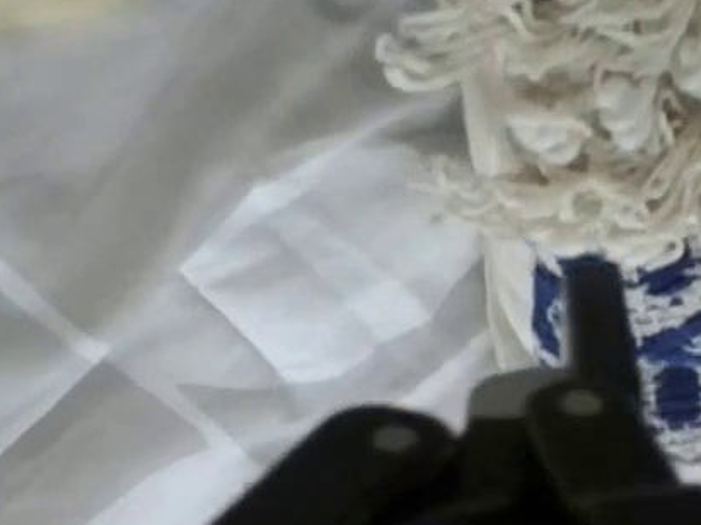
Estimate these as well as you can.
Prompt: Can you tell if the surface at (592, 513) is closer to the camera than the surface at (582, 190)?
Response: Yep.

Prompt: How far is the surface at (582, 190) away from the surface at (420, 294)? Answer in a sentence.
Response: They're about 11.2 centimeters apart.

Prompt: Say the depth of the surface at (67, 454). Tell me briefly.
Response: Close to 32.2 centimeters.

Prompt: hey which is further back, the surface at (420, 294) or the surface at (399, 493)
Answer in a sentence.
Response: The surface at (420, 294) lies farther out.

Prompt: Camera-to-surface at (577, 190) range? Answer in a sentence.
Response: It's 27.5 centimeters away.

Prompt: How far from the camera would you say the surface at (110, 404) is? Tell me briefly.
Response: 32.5 centimeters.

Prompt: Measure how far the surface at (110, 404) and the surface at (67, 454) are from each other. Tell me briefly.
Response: Approximately 1.5 centimeters.

